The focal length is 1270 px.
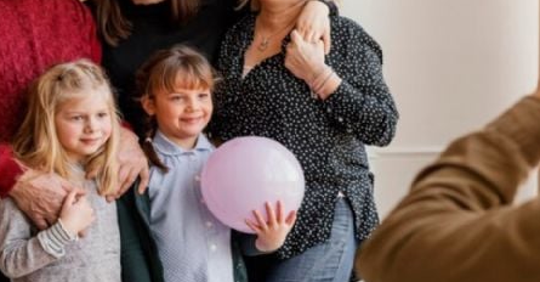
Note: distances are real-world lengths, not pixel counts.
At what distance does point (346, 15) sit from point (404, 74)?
1.90ft

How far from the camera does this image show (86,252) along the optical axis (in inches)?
111

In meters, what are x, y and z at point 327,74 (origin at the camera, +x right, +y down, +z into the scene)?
(0.13, -0.15, 2.94)

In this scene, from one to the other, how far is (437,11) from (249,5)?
2085 mm

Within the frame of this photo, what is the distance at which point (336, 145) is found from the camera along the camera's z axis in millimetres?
3053

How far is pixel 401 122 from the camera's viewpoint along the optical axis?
5110 millimetres

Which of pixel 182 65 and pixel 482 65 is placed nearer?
pixel 182 65

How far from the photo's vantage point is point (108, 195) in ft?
9.38

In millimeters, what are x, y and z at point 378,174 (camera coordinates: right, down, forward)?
(432, 134, 5047)

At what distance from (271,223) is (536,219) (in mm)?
1840

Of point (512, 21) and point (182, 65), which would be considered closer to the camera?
point (182, 65)

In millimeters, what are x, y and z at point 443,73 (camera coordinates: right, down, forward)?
(707, -274, 5131)

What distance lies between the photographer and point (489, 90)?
16.9 ft

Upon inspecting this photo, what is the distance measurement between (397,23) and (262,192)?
2.40m

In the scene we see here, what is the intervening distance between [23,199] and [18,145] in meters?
0.14

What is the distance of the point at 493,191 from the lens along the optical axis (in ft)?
3.67

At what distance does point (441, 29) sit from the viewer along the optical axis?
5.11 meters

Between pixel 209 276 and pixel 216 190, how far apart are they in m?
0.22

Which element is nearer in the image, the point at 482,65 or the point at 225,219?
the point at 225,219

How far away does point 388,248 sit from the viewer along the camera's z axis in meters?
1.11

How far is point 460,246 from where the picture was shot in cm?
105
